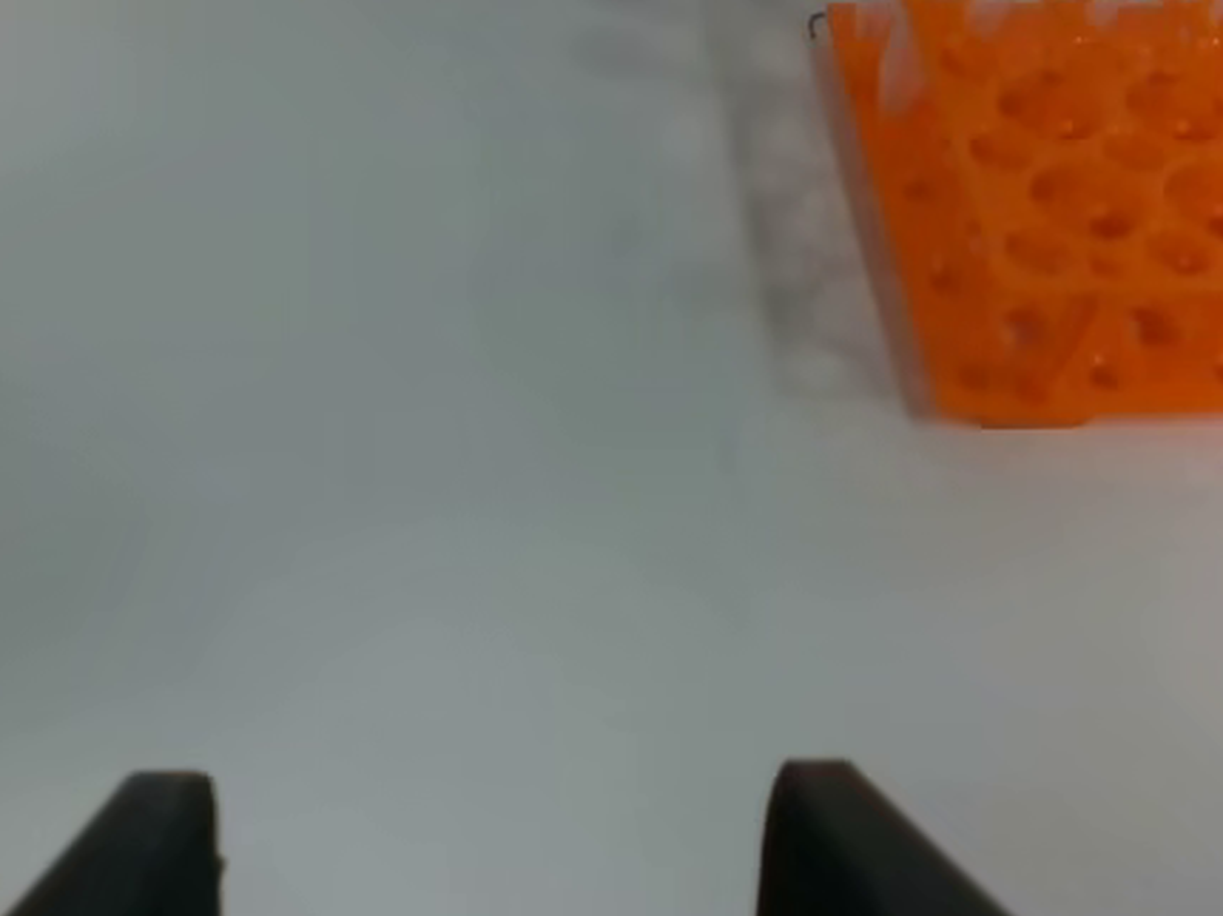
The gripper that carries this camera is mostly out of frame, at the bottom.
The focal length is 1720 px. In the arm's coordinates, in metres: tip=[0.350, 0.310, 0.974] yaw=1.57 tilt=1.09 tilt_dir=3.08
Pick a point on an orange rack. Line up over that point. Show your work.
Orange rack: at (1119, 203)
Spot straight below the gripper: below the picture
Offset right in the picture ≈ 0.165 m
Offset up in the picture ≈ 0.238 m
Picture right, in the arm's axes = (cos(yaw), sin(yaw)) = (cos(1.57), sin(1.57)) = (0.001, 1.000)
Picture up, in the arm's axes = (-sin(yaw), cos(yaw)) = (-1.000, 0.001)
Move = offset right × picture right + offset up × picture up = 0.165 × (0.001, 1.000) + 0.238 × (-1.000, 0.001) = (-0.238, 0.165) m
New position = tip + move = (0.350, 0.310) + (-0.238, 0.165) = (0.112, 0.475) m
Length of the move = √((-0.238)² + 0.165²) = 0.290 m
Lined up before the move (within 0.02 m)? 0.290 ≥ 0.02, so no
